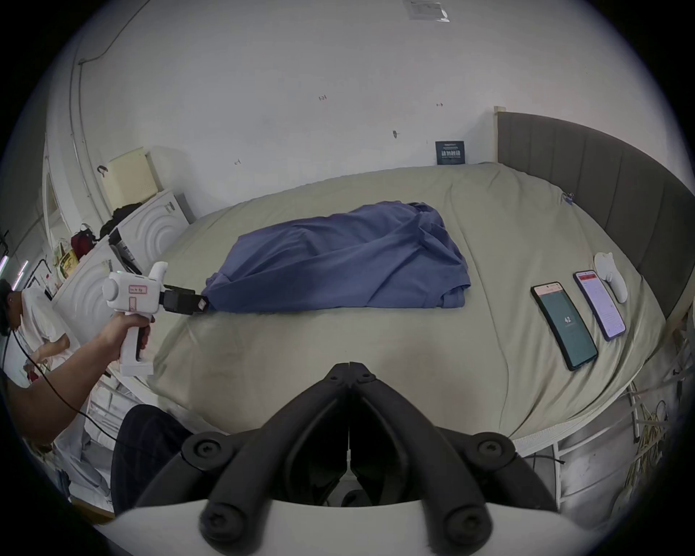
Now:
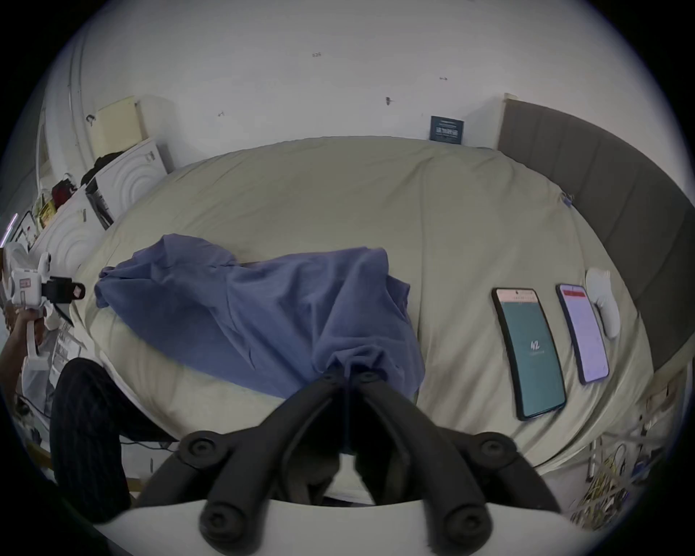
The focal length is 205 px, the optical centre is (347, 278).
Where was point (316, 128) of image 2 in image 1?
[333, 168]
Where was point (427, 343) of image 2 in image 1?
[501, 334]
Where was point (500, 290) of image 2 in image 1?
[536, 287]
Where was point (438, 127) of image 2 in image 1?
[442, 151]
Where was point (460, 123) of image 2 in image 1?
[461, 143]
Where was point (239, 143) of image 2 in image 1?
[260, 190]
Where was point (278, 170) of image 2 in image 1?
[321, 214]
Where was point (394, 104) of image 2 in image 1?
[400, 136]
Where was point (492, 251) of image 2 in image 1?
[523, 259]
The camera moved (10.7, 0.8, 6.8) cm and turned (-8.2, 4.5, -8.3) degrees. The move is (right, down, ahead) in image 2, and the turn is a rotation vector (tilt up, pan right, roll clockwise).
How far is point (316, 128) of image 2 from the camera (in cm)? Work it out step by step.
Match in image 1: (333, 168)
Lens distortion: too large to triangulate
Estimated depth ≈ 91.0 cm
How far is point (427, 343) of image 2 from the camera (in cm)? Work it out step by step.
Match in image 1: (501, 334)
Lens distortion: too large to triangulate
Estimated depth ≈ 18.9 cm
